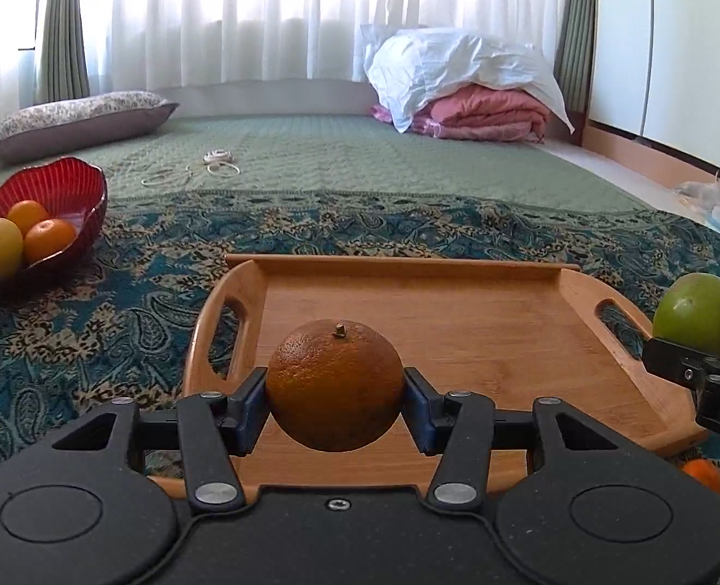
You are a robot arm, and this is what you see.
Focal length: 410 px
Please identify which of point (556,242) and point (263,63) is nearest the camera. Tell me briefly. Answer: Looking at point (556,242) and point (263,63), what sits nearer the lens is point (556,242).
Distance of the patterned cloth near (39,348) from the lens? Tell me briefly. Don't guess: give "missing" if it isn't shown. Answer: Looking through the camera, the patterned cloth near (39,348) is about 26.1cm away.
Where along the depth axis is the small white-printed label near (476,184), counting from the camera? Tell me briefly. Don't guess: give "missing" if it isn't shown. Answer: missing
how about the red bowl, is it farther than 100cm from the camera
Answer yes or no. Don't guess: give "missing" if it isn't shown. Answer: No.
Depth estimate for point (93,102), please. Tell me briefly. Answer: From the lens, point (93,102) is about 99.8cm away.
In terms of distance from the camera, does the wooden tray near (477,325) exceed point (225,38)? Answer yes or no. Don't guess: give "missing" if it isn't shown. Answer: No.
